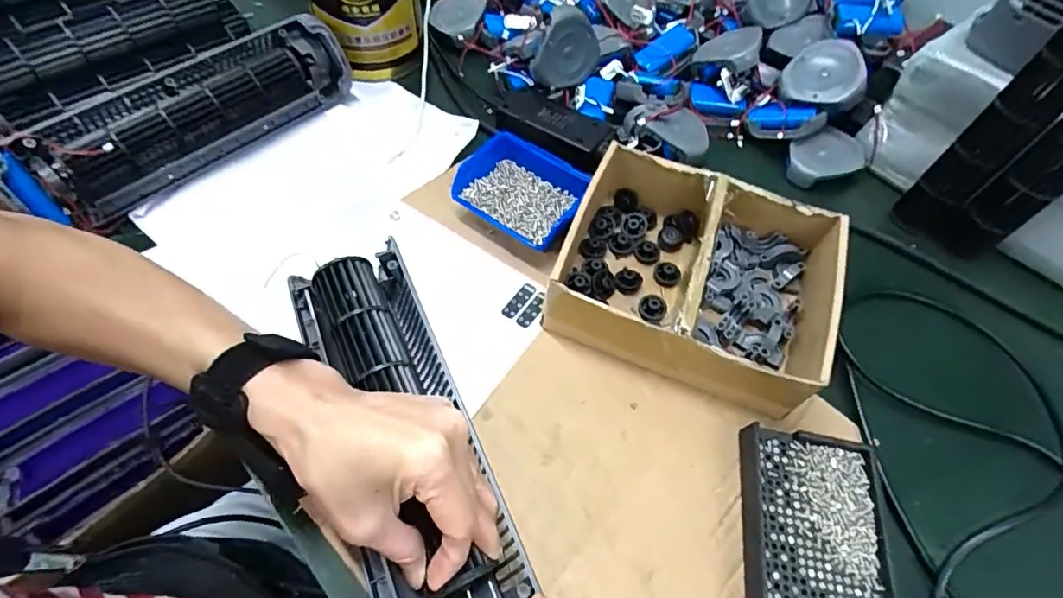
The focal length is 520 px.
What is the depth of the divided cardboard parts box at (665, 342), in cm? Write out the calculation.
Edges: (563, 243), (837, 337)
True span ≈ 23.9 cm
Span in the image = sqrt((837 - 563)^2 + (337 - 243)^2) = 290 px
Distance from the camera = focal length * true span / span in the image = 520 * 23.9 / 290 = 42.9 cm
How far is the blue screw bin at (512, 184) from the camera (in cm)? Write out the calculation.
Edges: (462, 162), (571, 222)
True span ≈ 11.4 cm
Span in the image = sqrt((571 - 462)^2 + (222 - 162)^2) = 124 px
Distance from the camera = focal length * true span / span in the image = 520 * 11.4 / 124 = 47.8 cm
